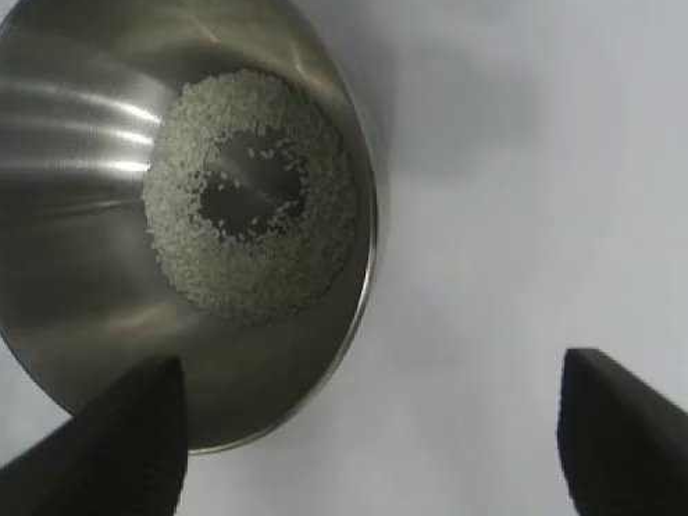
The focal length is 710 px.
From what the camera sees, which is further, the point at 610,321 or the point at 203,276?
the point at 203,276

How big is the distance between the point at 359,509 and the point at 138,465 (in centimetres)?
29.0

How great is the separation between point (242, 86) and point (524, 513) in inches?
9.85

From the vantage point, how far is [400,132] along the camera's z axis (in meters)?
0.342

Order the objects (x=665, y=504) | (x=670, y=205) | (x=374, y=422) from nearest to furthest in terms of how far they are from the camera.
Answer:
1. (x=665, y=504)
2. (x=670, y=205)
3. (x=374, y=422)

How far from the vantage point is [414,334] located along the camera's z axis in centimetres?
35.0

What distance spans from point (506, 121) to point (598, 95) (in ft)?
0.134

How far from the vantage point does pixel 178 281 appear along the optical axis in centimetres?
37.6

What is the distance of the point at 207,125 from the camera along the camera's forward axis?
374 mm

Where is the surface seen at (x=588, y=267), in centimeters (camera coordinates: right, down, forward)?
(10.9, 0.4, 31.7)

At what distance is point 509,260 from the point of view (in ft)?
1.082

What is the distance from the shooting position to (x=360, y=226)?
13.83 inches

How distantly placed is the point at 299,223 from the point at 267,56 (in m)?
0.086

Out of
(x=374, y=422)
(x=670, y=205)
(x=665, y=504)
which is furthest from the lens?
(x=374, y=422)

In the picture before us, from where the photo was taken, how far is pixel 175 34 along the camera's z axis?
34.6 cm

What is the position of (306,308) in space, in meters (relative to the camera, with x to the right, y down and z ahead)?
(-0.019, 0.025, 0.357)

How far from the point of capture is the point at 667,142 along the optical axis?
0.986ft

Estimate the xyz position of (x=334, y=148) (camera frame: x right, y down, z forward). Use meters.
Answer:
(-0.005, -0.055, 0.353)

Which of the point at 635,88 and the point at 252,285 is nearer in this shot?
the point at 635,88

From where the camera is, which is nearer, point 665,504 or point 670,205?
point 665,504

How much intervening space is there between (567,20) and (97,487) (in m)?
0.288

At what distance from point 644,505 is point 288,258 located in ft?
0.928

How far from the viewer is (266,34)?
1.120 feet
